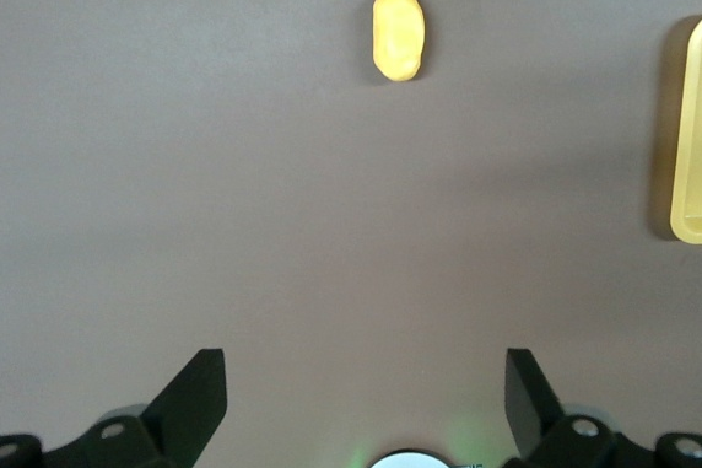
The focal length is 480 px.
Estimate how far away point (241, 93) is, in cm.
54.1
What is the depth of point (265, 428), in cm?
68.1
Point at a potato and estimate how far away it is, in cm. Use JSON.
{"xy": [398, 31], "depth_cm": 45.6}
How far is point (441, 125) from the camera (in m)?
0.545
